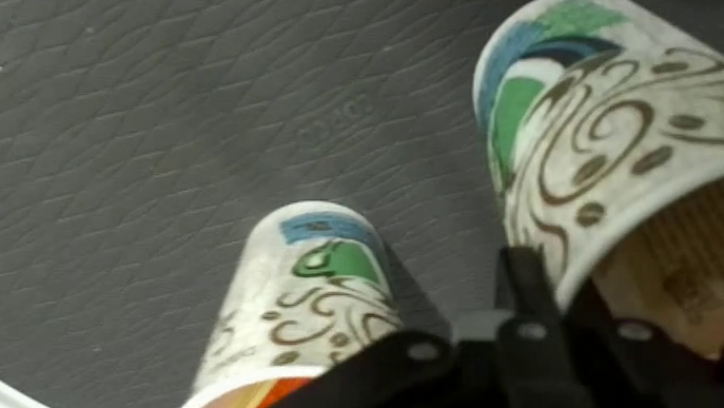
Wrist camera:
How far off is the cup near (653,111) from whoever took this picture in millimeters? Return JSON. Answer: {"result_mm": 150}
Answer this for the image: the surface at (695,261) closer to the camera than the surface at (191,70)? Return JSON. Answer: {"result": true}
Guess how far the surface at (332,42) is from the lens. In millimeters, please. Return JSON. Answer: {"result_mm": 288}
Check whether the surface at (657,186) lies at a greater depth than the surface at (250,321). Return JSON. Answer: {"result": false}
